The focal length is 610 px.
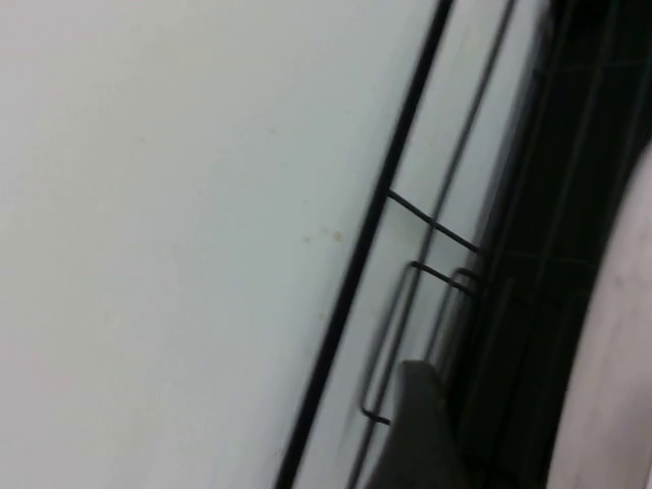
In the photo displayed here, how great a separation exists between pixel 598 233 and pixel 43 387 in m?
0.313

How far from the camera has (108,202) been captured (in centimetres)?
23.1

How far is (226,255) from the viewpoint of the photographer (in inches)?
10.79

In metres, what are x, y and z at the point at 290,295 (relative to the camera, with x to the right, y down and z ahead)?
(-0.016, 0.021, 0.304)

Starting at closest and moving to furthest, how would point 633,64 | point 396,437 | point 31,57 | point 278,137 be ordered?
point 396,437 → point 31,57 → point 278,137 → point 633,64

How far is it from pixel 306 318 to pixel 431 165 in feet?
0.422

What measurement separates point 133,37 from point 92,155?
0.152 ft

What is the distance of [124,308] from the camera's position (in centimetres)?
24.3

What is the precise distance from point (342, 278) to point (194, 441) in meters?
0.112

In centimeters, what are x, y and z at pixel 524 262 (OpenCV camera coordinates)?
(13.1, 0.6, 40.0)

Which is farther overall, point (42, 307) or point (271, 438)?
point (271, 438)

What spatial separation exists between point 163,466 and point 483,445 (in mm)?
199

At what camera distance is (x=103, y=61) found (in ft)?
0.721

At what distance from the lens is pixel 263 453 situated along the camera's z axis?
0.306 metres

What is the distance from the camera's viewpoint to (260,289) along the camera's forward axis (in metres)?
0.290

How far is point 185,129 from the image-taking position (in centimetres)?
25.0

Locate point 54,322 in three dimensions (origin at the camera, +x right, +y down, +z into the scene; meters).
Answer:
(-0.096, 0.025, 0.222)

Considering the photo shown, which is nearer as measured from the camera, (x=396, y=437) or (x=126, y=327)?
(x=396, y=437)

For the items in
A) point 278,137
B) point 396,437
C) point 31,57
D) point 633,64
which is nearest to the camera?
point 396,437

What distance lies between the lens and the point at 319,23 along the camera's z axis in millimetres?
293

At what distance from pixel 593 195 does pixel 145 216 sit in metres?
0.279

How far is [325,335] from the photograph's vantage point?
0.327 meters
